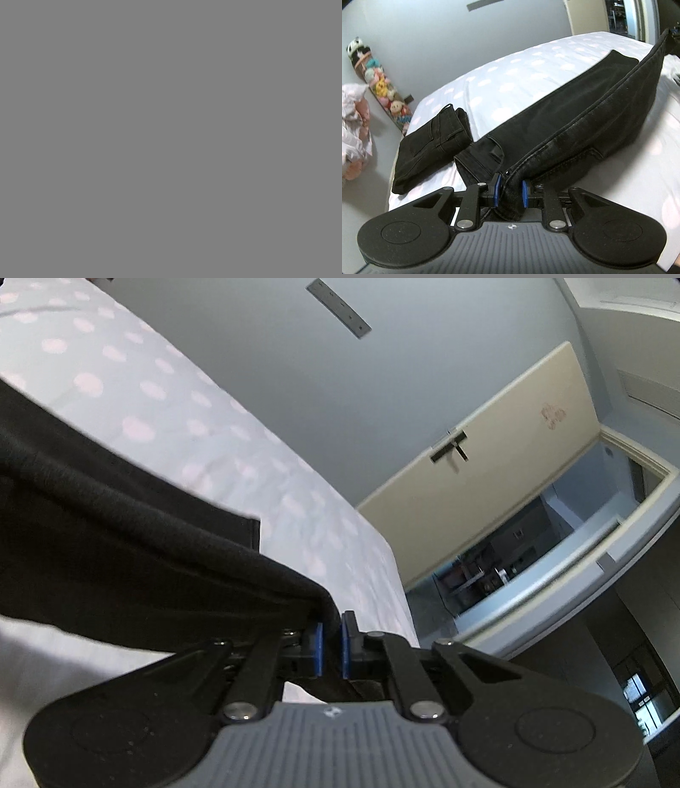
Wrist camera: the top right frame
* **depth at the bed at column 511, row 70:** 73 centimeters.
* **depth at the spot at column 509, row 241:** 5 centimeters.
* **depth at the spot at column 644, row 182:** 23 centimeters.
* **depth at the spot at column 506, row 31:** 152 centimeters.
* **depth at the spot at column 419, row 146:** 41 centimeters.
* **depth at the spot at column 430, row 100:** 81 centimeters.
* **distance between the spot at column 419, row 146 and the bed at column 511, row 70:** 56 centimeters.
